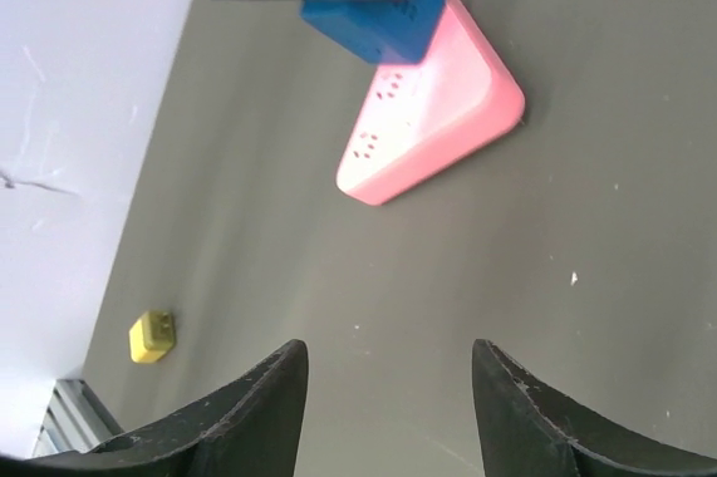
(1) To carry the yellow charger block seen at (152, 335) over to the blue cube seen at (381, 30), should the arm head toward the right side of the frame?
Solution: yes
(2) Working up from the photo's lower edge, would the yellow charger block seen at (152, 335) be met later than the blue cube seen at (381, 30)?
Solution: no
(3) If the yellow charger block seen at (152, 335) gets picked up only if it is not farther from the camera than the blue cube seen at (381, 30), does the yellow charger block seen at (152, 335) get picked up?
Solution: no
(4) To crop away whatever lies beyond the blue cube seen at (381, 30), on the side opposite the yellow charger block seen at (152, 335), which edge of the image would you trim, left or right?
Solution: right
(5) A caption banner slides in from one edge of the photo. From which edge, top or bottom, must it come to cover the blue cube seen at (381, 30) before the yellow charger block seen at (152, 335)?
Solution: top
